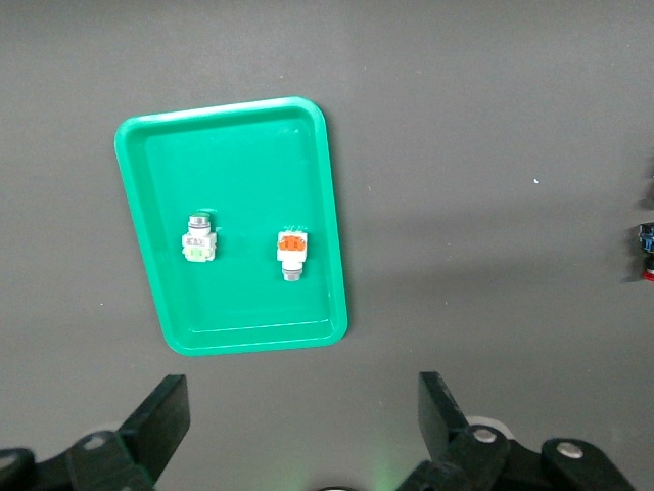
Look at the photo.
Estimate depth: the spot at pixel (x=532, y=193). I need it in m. roughly 0.516 meters
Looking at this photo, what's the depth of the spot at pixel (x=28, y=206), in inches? roughly 21.5 inches
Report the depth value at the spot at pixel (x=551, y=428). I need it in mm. roughly 623 millimeters
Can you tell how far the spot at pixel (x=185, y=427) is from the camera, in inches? roughly 5.8 inches
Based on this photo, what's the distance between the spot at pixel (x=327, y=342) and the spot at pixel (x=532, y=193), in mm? roughly 342 millimeters
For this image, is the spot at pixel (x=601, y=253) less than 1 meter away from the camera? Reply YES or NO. YES
